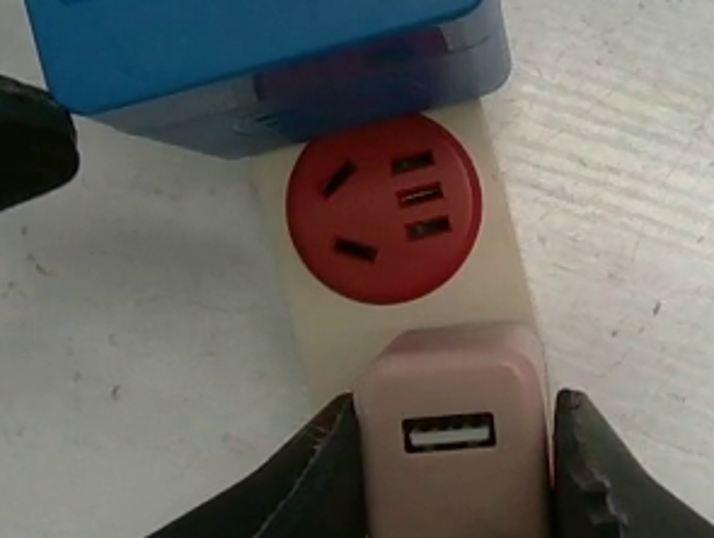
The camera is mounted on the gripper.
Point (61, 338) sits 221 mm from the camera.
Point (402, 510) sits 126 mm from the camera.
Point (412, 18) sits 116 mm from the camera.
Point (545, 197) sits 203 mm from the camera.
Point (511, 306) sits 175 mm from the camera.
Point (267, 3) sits 120 mm from the camera.
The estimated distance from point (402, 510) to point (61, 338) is 119 mm.
